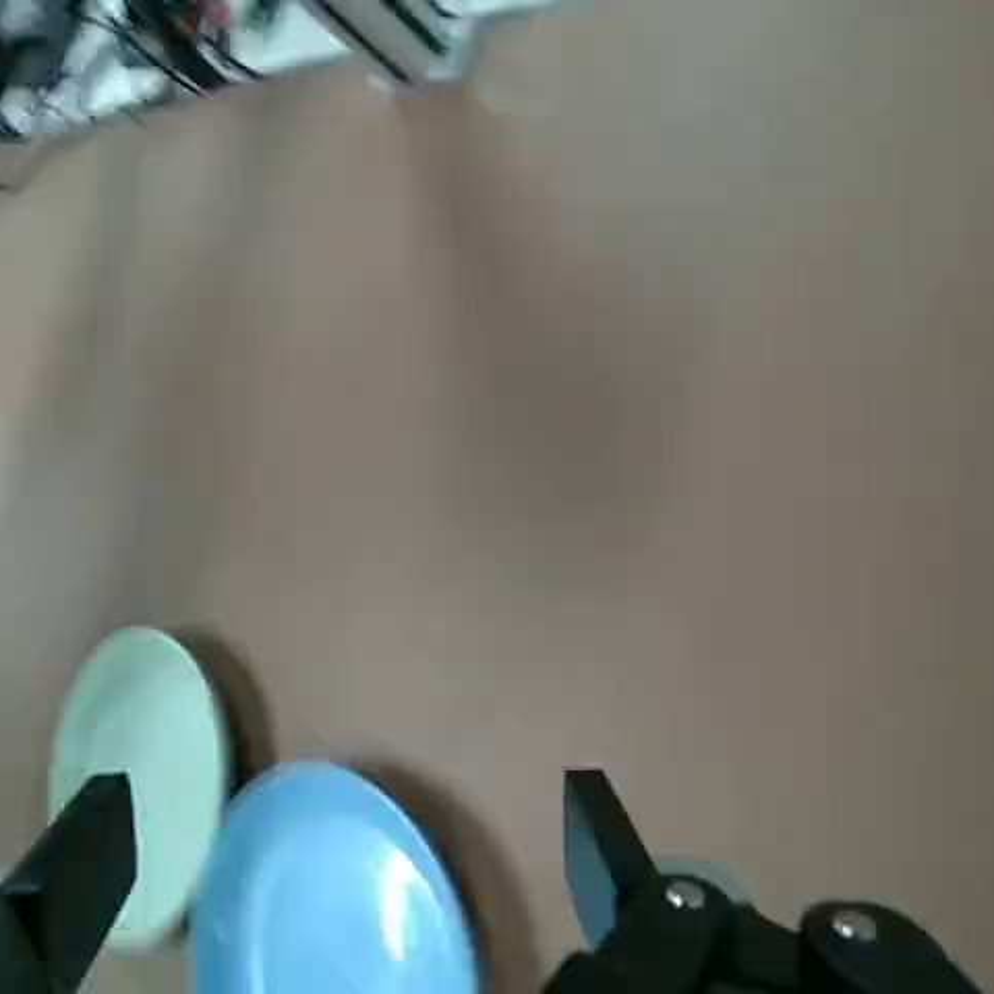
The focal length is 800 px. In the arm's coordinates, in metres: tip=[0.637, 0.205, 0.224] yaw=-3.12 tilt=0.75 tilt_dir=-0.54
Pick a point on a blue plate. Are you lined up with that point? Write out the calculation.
Blue plate: at (332, 891)
Spot straight below the gripper: (717, 739)
Error right in the picture ≈ -0.211 m
Error up in the picture ≈ -0.081 m
Picture right, in the arm's axes = (cos(yaw), sin(yaw)) = (cos(-3.12), sin(-3.12)) = (-1.000, -0.022)
Picture up, in the arm's axes = (-sin(yaw), cos(yaw)) = (0.022, -1.000)
Move = error right * picture right + error up * picture up = -0.211 * (-1.000, -0.022) + (-0.081) * (0.022, -1.000) = (0.209, 0.086) m
Goal = tip + move = (0.637, 0.205) + (0.209, 0.086) = (0.846, 0.291) m
Length of the move = sqrt(0.209^2 + 0.086^2) = 0.226 m
Lined up (within 0.02 m)? 0.226 >= 0.02, so no
